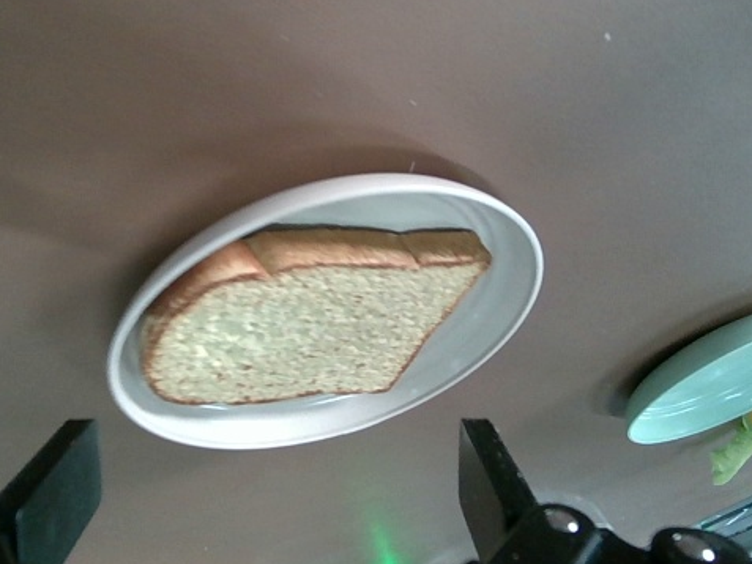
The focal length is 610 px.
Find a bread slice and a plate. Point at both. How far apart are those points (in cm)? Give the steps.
Bread slice: at (292, 312), depth ≈ 25.5 cm
Plate: at (380, 200), depth ≈ 24.5 cm
Offset across the image ≈ 5.9 cm
Depth offset = 25.5 − 24.5 = 1.0 cm
Distance = √(offset across the image² + depth offset²) = √(5.9² + 1.0²) = 6.0 cm
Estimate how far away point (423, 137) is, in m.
0.24
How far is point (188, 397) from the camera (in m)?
0.28
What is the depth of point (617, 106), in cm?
25.4
